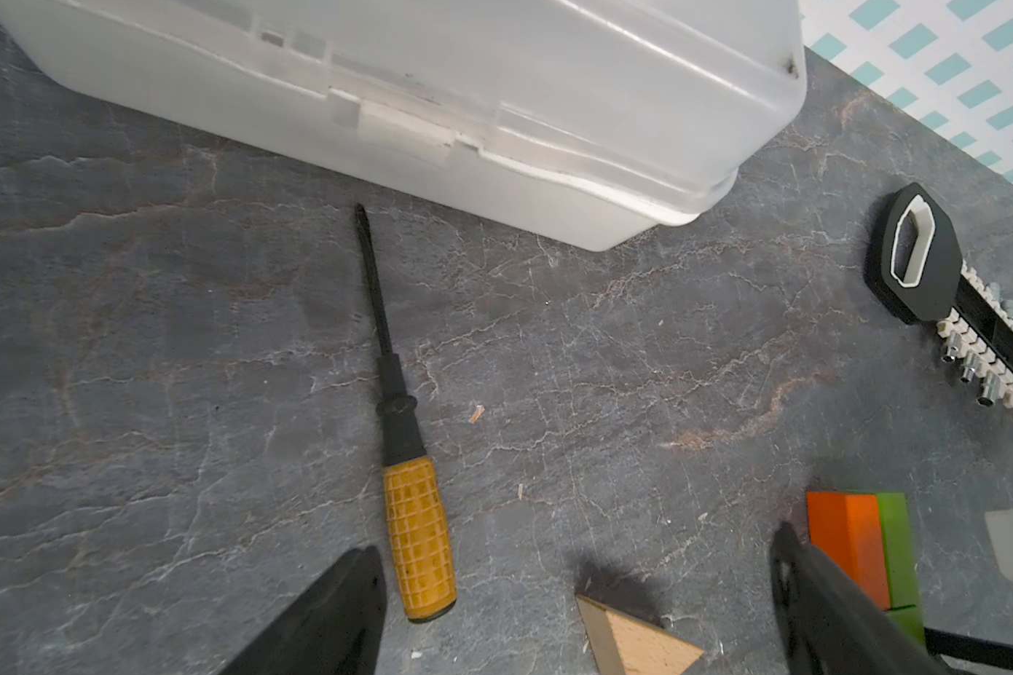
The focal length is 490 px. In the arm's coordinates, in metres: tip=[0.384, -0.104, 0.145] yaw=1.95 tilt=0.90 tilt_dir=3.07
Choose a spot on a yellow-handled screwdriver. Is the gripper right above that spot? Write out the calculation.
Yellow-handled screwdriver: pixel (418, 528)
Spot straight below the gripper: (435, 529)
Offset right in the image ≈ -0.006 m
Offset up in the image ≈ 0.000 m
Image right, in the arm's axes = (cos(yaw), sin(yaw)) = (cos(1.95), sin(1.95)) = (-0.370, 0.929)
Image up, in the arm's axes = (-sin(yaw), cos(yaw)) = (-0.929, -0.370)
Move = offset right × image right + offset up × image up = -0.006 × (-0.370, 0.929) + 0.000 × (-0.929, -0.370) = (0.002, -0.006) m
New position = tip + move = (0.384, -0.104) + (0.002, -0.006) = (0.386, -0.110) m
Length of the move = √(0.002² + (-0.006)²) = 0.006 m
Lined up (within 0.02 m)? 0.006 < 0.02, so yes
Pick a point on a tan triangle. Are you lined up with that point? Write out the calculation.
Tan triangle: pixel (641, 658)
Spot straight below the gripper: (435, 529)
Offset right in the image ≈ 0.090 m
Offset up in the image ≈ -0.052 m
Image right, in the arm's axes = (cos(yaw), sin(yaw)) = (cos(1.95), sin(1.95)) = (-0.370, 0.929)
Image up, in the arm's axes = (-sin(yaw), cos(yaw)) = (-0.929, -0.370)
Move = offset right × image right + offset up × image up = 0.090 × (-0.370, 0.929) + (-0.052) × (-0.929, -0.370) = (0.015, 0.103) m
New position = tip + move = (0.384, -0.104) + (0.015, 0.103) = (0.399, -0.001) m
Length of the move = √(0.015² + 0.103²) = 0.104 m
Lined up (within 0.02 m)? 0.104 ≥ 0.02, so no
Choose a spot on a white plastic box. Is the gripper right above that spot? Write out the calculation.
White plastic box: pixel (530, 52)
Spot straight below the gripper: (435, 529)
Offset right in the image ≈ -0.006 m (measured parallel to the ground, though from here the point appears right of the landing spot)
Offset up in the image ≈ 0.131 m
Image right, in the arm's axes = (cos(yaw), sin(yaw)) = (cos(1.95), sin(1.95)) = (-0.370, 0.929)
Image up, in the arm's axes = (-sin(yaw), cos(yaw)) = (-0.929, -0.370)
Move = offset right × image right + offset up × image up = -0.006 × (-0.370, 0.929) + 0.131 × (-0.929, -0.370) = (-0.119, -0.054) m
New position = tip + move = (0.384, -0.104) + (-0.119, -0.054) = (0.265, -0.158) m
Length of the move = √((-0.119)² + (-0.054)²) = 0.131 m
Lined up (within 0.02 m)? 0.131 ≥ 0.02, so no
